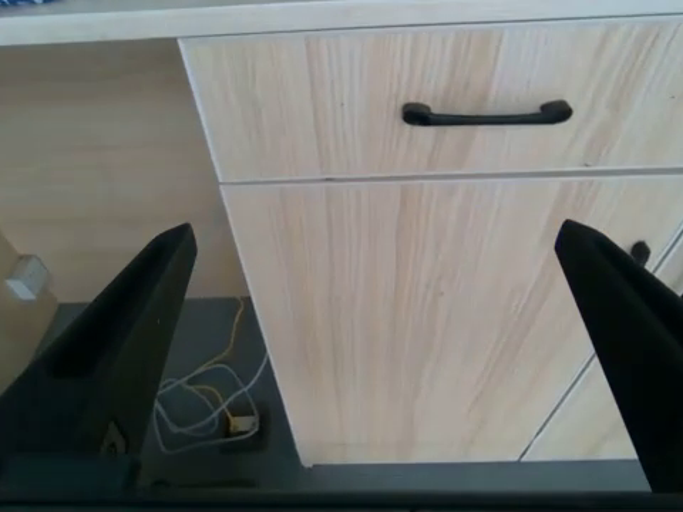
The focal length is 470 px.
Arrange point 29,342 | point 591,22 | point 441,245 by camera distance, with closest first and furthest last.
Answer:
point 591,22 → point 441,245 → point 29,342

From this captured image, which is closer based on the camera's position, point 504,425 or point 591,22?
point 591,22

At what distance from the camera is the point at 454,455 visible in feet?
3.043

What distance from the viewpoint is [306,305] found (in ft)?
1.737

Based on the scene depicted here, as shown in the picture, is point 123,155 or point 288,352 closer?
point 288,352

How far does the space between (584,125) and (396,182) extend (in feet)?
0.520

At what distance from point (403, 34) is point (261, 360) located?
3.073ft

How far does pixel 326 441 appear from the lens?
856 millimetres

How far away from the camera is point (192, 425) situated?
103.4 centimetres

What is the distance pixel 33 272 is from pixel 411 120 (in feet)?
3.469

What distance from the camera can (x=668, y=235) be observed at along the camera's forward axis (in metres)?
0.459

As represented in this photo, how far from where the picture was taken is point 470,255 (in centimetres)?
48.4

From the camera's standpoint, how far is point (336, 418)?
0.771 m

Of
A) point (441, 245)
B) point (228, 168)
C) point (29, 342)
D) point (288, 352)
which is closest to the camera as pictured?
point (228, 168)

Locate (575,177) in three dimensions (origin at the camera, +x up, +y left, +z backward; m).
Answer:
(0.070, -0.207, -0.405)

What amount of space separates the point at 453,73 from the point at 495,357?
437mm

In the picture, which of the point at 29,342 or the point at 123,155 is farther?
the point at 29,342

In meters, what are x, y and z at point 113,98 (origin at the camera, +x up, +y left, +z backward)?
(0.257, 0.374, -0.753)

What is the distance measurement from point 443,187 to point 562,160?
103 mm

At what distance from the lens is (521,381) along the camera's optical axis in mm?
702

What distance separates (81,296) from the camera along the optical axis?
1162 mm

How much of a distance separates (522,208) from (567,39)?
156 millimetres

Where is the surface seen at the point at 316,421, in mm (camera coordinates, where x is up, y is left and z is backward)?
(-282, 42, -782)
